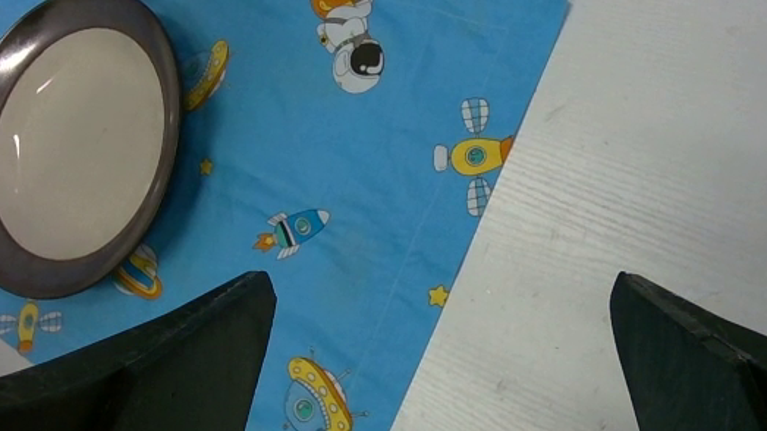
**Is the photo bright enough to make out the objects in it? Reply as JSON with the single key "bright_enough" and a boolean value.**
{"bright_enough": true}

**Need depth of the round metal-rimmed plate at (74,140) from the camera. In mm, please. Reply in plain English.**
The scene depth at the round metal-rimmed plate at (74,140) is 420 millimeters.

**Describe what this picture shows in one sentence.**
A round pale plate with a dark shiny rim sits on a blue space-themed cloth laid over a whitish surface, with two dark gripper fingers reaching in from the bottom corners.

**left or right of the gripper, the round metal-rimmed plate at (74,140)? Reply in plain English.**
Horizontally, the round metal-rimmed plate at (74,140) is offset from the gripper to the left.

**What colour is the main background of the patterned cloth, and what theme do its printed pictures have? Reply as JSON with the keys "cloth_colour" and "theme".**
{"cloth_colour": "blue", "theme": "space"}

